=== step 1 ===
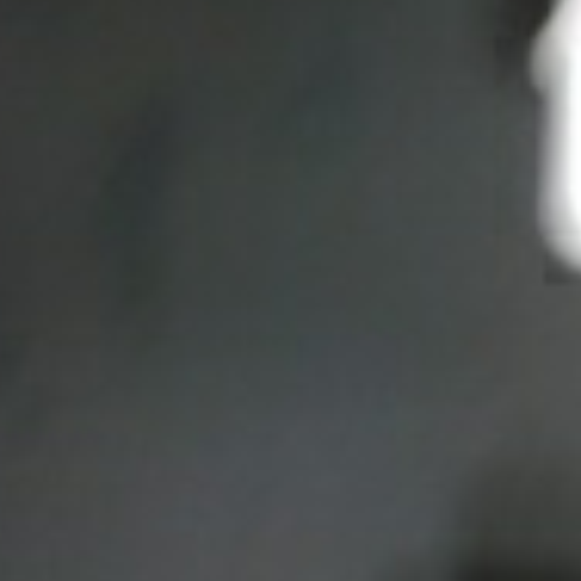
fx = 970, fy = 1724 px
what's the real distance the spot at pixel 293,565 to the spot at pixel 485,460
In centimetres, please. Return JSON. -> {"estimate_cm": 3.5}
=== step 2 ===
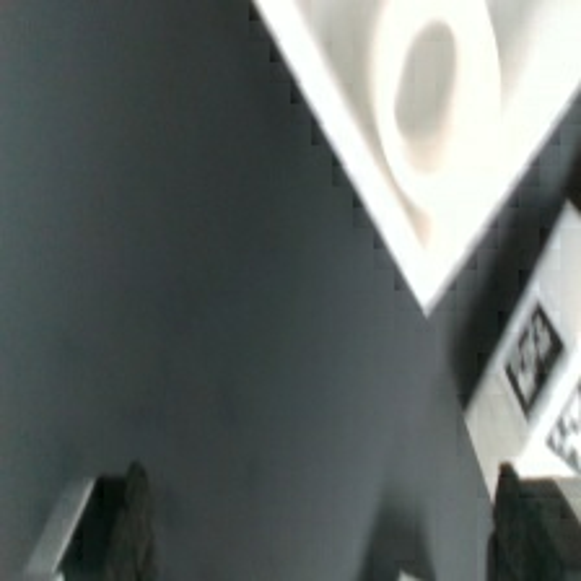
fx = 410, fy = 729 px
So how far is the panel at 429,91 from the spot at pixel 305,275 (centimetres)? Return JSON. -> {"estimate_cm": 6.1}
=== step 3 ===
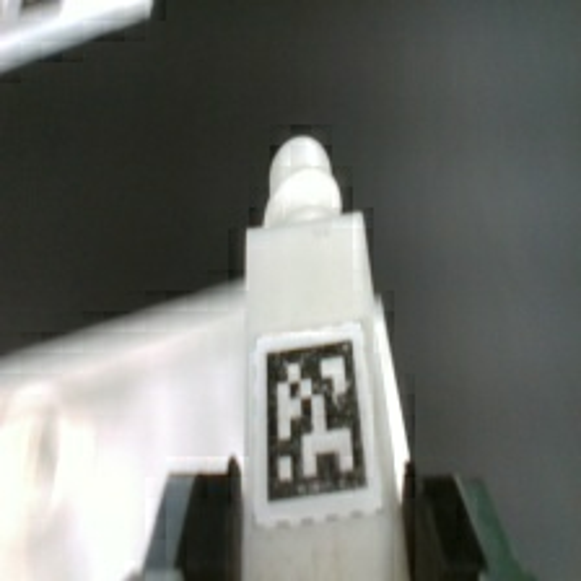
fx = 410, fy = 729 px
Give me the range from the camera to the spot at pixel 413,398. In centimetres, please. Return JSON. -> {"estimate_cm": 19.4}
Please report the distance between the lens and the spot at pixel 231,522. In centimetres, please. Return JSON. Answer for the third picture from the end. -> {"estimate_cm": 17.1}
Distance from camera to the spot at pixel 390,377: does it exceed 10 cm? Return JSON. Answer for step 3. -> {"estimate": true}
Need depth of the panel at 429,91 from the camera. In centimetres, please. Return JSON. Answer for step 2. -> {"estimate_cm": 14.7}
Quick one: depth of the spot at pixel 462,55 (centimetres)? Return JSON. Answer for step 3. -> {"estimate_cm": 21.9}
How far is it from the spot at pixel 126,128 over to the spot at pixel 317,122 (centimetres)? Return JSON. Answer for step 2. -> {"estimate_cm": 7.1}
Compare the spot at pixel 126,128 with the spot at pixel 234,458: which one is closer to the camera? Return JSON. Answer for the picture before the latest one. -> {"estimate": "spot at pixel 126,128"}
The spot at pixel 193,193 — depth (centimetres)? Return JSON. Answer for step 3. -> {"estimate_cm": 21.5}
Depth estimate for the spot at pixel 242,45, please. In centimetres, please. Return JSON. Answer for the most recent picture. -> {"estimate_cm": 22.8}
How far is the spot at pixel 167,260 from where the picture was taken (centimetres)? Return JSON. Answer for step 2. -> {"estimate_cm": 16.5}
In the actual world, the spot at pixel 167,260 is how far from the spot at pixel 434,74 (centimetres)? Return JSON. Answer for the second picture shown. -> {"estimate_cm": 10.9}
